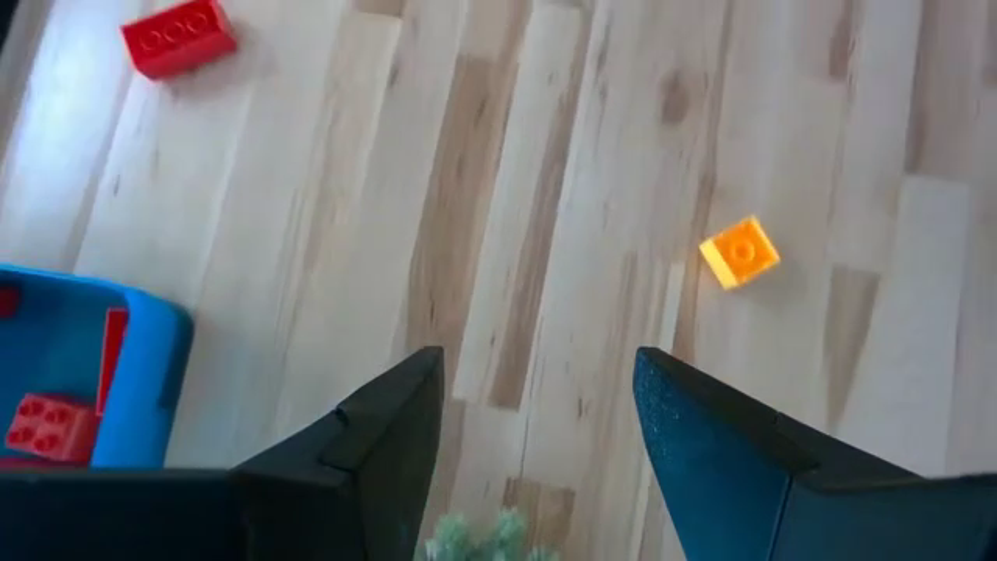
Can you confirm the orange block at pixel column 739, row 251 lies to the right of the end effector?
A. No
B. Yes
B. Yes
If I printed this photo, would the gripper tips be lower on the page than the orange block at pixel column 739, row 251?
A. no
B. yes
B. yes
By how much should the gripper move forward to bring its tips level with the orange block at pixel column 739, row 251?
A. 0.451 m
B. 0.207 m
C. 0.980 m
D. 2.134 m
B. 0.207 m
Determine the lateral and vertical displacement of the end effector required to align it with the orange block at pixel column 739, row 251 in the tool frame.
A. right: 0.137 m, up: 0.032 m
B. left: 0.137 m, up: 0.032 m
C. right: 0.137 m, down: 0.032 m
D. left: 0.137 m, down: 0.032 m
C. right: 0.137 m, down: 0.032 m
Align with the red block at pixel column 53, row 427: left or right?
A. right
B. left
B. left
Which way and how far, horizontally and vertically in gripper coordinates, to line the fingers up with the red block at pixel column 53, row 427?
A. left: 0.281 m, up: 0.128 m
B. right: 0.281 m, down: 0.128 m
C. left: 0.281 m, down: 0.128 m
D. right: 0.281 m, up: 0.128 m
C. left: 0.281 m, down: 0.128 m
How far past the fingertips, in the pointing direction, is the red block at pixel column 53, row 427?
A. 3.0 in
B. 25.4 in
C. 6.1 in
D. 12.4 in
C. 6.1 in
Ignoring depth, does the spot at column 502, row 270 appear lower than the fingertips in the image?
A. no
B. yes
A. no
